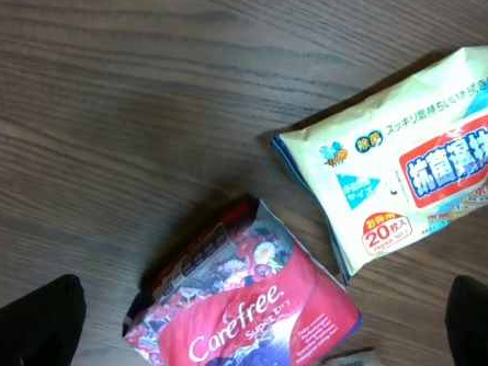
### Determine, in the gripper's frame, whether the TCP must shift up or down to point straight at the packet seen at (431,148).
Move the gripper down.

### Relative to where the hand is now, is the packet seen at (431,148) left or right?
Right for the packet seen at (431,148).

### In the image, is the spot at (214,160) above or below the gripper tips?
The spot at (214,160) appears above the gripper tips in the image.

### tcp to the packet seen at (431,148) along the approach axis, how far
About 154 mm, forward only.

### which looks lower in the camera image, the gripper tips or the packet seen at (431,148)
The gripper tips are lower in the camera image.

